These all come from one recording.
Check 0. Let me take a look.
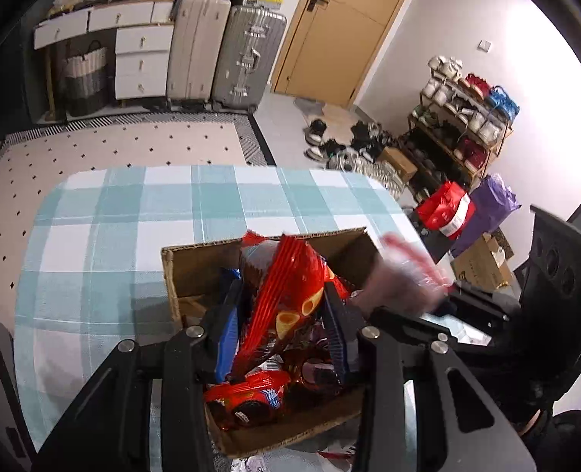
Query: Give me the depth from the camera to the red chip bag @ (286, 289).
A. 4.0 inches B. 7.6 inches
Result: A.
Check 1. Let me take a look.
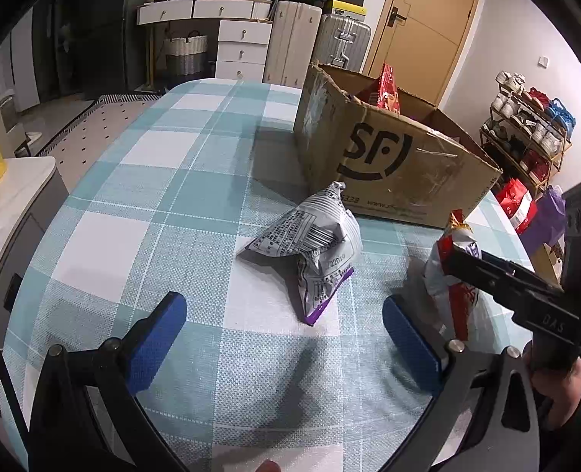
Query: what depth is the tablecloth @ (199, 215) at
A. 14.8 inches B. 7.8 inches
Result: B.
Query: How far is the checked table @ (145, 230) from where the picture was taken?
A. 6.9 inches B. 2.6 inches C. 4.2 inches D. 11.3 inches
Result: A.
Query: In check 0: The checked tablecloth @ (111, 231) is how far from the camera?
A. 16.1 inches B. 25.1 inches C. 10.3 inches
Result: C.
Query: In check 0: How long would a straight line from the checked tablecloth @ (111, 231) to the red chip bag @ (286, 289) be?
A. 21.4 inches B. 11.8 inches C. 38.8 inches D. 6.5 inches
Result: B.
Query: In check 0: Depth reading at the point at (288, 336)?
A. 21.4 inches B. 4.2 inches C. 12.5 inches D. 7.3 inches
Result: B.
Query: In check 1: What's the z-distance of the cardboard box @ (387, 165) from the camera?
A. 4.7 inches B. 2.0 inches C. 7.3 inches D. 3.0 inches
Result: C.
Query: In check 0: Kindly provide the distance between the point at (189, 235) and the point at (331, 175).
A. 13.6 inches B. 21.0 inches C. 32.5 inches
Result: A.
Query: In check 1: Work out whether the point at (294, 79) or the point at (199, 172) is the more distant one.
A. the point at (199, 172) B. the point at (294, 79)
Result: B.
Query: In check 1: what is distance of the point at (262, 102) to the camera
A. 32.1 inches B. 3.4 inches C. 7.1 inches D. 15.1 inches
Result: D.
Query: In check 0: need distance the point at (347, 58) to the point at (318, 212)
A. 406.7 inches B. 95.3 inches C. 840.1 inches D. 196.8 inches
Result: B.
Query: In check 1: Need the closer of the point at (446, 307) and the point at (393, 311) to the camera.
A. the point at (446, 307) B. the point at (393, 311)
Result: B.
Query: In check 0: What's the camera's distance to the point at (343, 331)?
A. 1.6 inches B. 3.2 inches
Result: B.
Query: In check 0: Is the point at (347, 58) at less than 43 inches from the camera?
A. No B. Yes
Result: A.
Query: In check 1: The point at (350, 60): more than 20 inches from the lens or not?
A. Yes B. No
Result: A.
